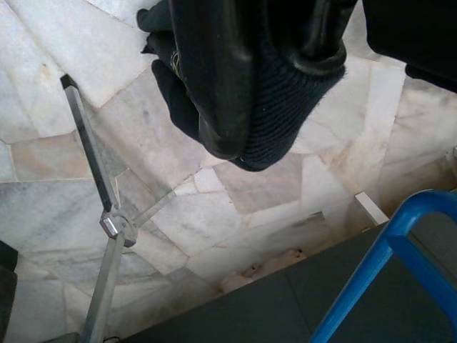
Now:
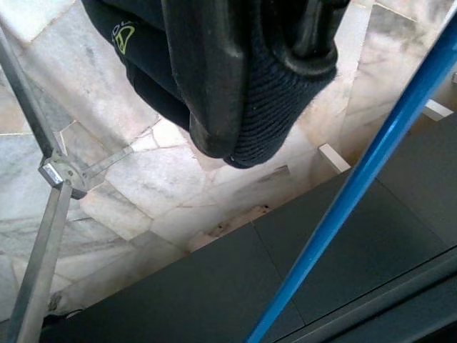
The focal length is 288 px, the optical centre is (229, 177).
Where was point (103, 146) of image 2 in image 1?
[150, 191]
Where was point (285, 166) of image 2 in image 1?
[320, 212]
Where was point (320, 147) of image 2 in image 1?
[357, 195]
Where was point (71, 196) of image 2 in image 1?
[123, 245]
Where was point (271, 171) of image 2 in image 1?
[306, 217]
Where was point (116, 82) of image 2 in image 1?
[165, 137]
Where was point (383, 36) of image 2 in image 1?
[421, 92]
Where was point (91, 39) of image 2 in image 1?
[148, 103]
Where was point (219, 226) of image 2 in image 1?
[252, 267]
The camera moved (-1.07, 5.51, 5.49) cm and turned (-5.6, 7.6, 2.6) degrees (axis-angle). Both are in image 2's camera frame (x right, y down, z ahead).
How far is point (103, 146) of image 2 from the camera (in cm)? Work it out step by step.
Same point in image 1: (150, 191)
Lens distortion: small
Without the rotation = (150, 191) rotated by (5.6, -7.6, -2.6) degrees = (107, 167)
Shift in y = 167 − 146 = 21 px
Pixels from centre = 167 − 177 = -10 px
Depth = (focal length × move down − pixels from centre × move ahead) / shift = (288 × 5.51 − (-10) × 5.49) / 21 = (1586.88 − (-54.9)) / 21 = 1641.78 / 21 = 78.2 cm
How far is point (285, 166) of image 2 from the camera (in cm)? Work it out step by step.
Same point in image 1: (320, 212)
Lens distortion: small
Without the rotation = (320, 212) rotated by (5.6, -7.6, -2.6) degrees = (280, 180)
Shift in y = 180 − 166 = 14 px
Pixels from centre = 180 − 177 = 3 px
Depth = (focal length × move down − pixels from centre × move ahead) / shift = (288 × 5.51 − 3 × 5.49) / 14 = (1586.88 − 16.47) / 14 = 1570.41 / 14 = 112.2 cm
